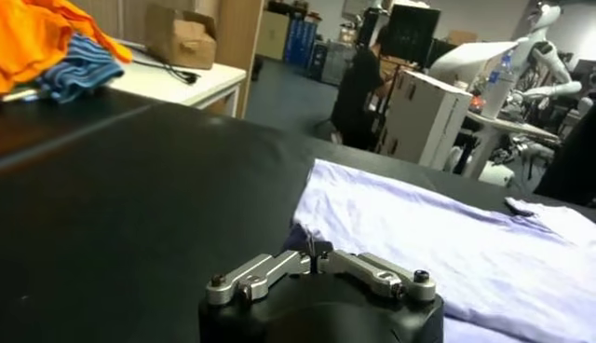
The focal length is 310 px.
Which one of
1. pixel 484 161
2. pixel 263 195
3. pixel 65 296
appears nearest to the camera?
pixel 65 296

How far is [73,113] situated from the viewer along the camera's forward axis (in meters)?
0.486

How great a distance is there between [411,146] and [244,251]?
137.7cm

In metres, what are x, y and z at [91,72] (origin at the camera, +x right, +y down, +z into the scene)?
(-0.368, -0.177, 0.537)

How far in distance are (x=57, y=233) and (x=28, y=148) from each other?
0.605 ft

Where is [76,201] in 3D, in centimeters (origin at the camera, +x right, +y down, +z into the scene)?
(-21.8, 2.9, 29.7)

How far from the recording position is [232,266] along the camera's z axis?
0.852 feet

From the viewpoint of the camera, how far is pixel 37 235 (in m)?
0.252

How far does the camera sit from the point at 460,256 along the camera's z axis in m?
0.320

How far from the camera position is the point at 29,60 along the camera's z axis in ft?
1.560

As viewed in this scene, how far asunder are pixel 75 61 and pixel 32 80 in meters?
0.071

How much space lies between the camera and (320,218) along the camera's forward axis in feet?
1.094

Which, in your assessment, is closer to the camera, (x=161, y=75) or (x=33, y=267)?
(x=33, y=267)

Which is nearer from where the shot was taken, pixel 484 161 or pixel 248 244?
pixel 248 244

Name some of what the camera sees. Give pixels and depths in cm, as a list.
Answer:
- T-shirt (447, 242): 33.9 cm

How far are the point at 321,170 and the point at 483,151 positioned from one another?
4.688 ft

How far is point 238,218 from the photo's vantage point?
1.051 feet

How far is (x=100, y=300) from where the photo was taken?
0.690 ft
